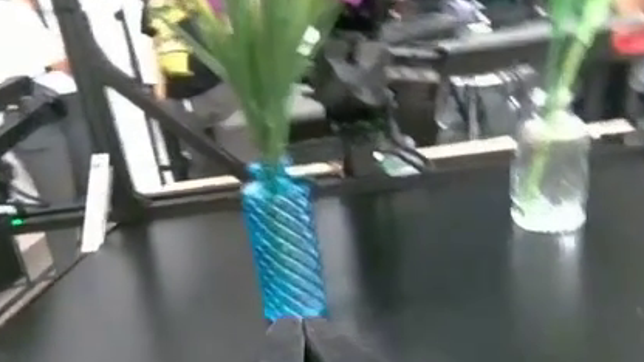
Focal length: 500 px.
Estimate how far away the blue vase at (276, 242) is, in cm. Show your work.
True span ≈ 5.1 cm
Edges: (252, 246), (317, 236)
Span in the image = sqrt((317 - 252)^2 + (246 - 236)^2) = 66 px
Distance = focal length * true span / span in the image = 500 * 5.1 / 66 = 38.6 cm
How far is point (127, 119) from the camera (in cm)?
74.8
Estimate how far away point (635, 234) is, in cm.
45.4
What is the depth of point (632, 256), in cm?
42.0
